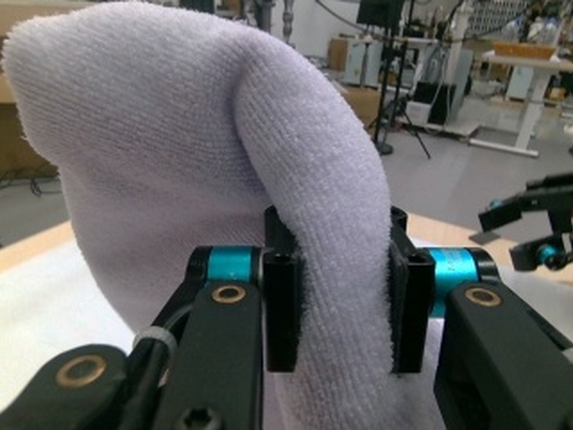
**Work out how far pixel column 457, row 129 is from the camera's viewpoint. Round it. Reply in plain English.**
I'd estimate 312 centimeters.

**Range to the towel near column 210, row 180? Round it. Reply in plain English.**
It's about 9 centimeters away.

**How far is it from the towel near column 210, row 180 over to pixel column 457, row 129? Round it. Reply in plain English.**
That's roughly 341 centimeters.

